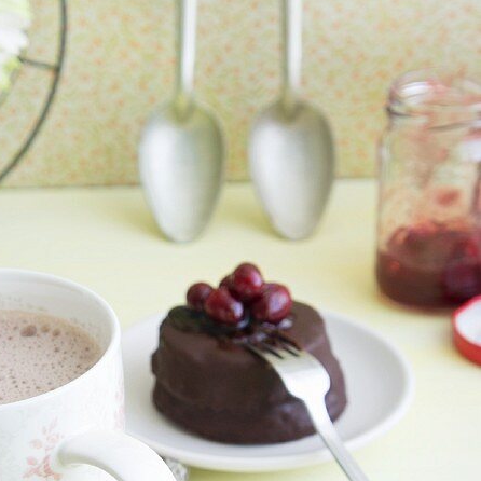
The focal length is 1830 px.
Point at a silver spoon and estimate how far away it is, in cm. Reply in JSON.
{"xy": [291, 118], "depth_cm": 87.3}
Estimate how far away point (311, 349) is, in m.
0.663
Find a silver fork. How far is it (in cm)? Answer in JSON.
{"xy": [314, 397], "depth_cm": 64.7}
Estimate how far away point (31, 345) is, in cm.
58.8
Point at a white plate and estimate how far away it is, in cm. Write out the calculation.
Pixel: (355, 424)
Edge pixels: (127, 414), (410, 390)
Size in the image = sqrt((410 - 127)**2 + (414 - 390)**2) = 284 px
Actual size ~ 10.7 cm
Distance = focal length * actual size / size in the image = 1830 * 10.7 / 284 = 68.9 cm
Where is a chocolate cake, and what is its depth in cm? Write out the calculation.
Pixel: (235, 372)
Edge pixels: (152, 358), (342, 374)
Size in the image = sqrt((342 - 152)**2 + (374 - 358)**2) = 191 px
Actual size ~ 6.9 cm
Distance = focal length * actual size / size in the image = 1830 * 6.9 / 191 = 66.1 cm
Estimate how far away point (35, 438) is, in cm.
53.4
